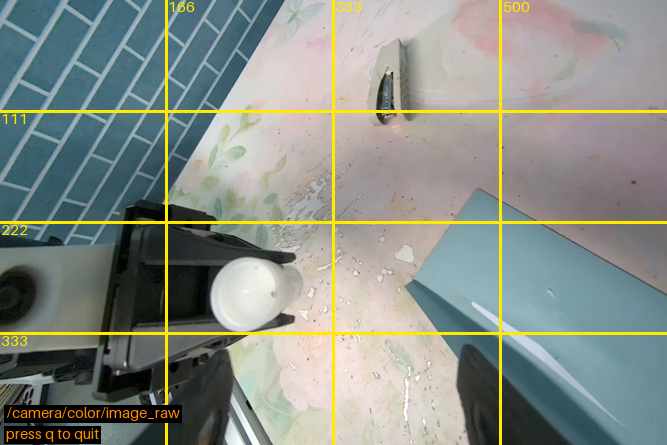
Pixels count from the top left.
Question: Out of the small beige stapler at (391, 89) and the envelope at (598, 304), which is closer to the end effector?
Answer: My pick is the envelope.

